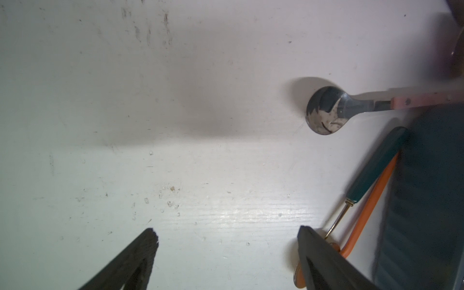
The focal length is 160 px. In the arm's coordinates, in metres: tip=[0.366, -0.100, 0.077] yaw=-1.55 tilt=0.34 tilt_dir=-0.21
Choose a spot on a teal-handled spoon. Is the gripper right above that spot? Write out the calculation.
Teal-handled spoon: at (373, 165)
Going straight down, the gripper lands at: (224, 187)
Offset right in the picture ≈ 0.150 m
Offset up in the picture ≈ 0.020 m
Picture right, in the arm's axes = (cos(yaw), sin(yaw)) = (cos(-1.55), sin(-1.55)) = (0.021, -1.000)
Picture up, in the arm's axes = (-sin(yaw), cos(yaw)) = (1.000, 0.021)
Move = offset right × picture right + offset up × picture up = 0.150 × (0.021, -1.000) + 0.020 × (1.000, 0.021) = (0.023, -0.150) m
New position = tip + move = (0.366, -0.100) + (0.023, -0.150) = (0.389, -0.250) m
Distance to move = √(0.023² + (-0.150)²) = 0.152 m
Lined up (within 0.02 m)? 0.152 ≥ 0.02, so no
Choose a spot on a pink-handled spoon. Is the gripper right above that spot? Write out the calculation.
Pink-handled spoon: at (326, 110)
Going straight down, the gripper lands at: (224, 187)
Offset right in the picture ≈ 0.080 m
Offset up in the picture ≈ 0.069 m
Picture right, in the arm's axes = (cos(yaw), sin(yaw)) = (cos(-1.55), sin(-1.55)) = (0.021, -1.000)
Picture up, in the arm's axes = (-sin(yaw), cos(yaw)) = (1.000, 0.021)
Move = offset right × picture right + offset up × picture up = 0.080 × (0.021, -1.000) + 0.069 × (1.000, 0.021) = (0.071, -0.079) m
New position = tip + move = (0.366, -0.100) + (0.071, -0.079) = (0.437, -0.179) m
Distance to move = √(0.071² + (-0.079)²) = 0.106 m
Lined up (within 0.02 m)? 0.106 ≥ 0.02, so no
